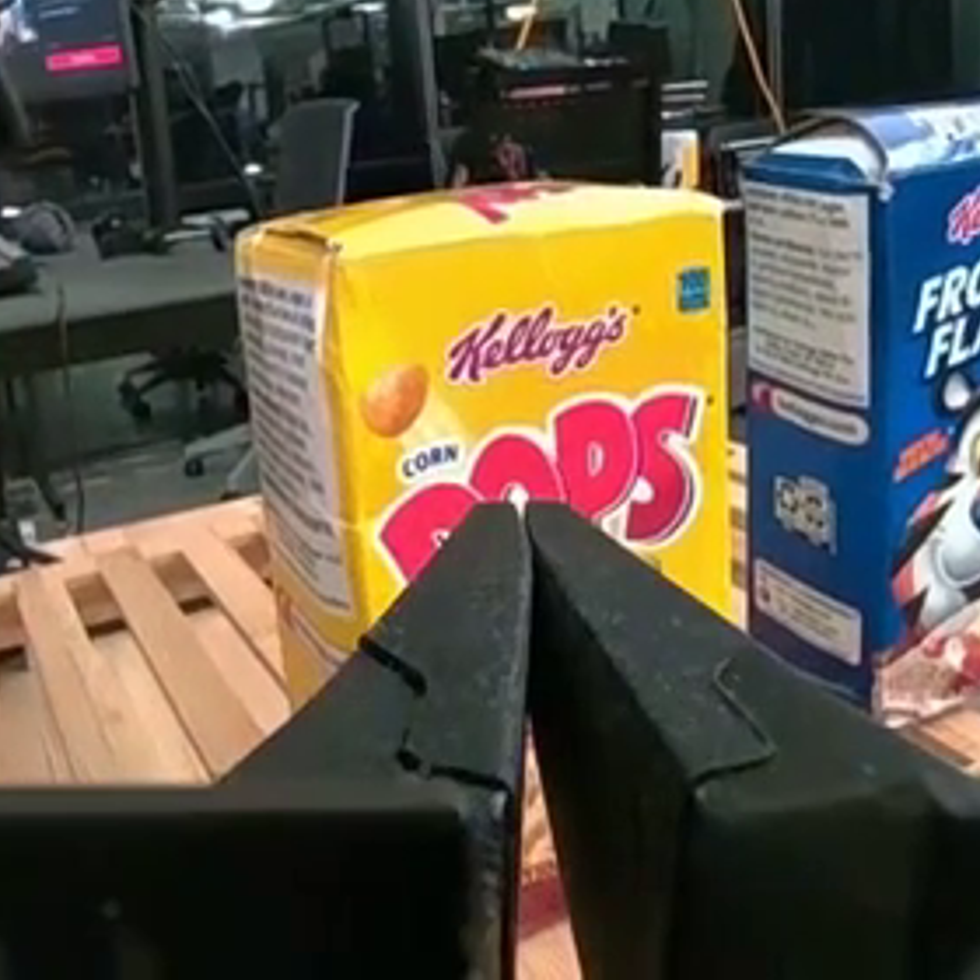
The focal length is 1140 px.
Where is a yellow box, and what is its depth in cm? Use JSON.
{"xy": [488, 435], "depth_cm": 19.1}
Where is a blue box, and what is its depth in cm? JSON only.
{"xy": [946, 386], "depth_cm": 24.9}
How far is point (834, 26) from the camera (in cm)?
434.2
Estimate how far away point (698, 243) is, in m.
0.202
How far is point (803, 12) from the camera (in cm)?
430.0
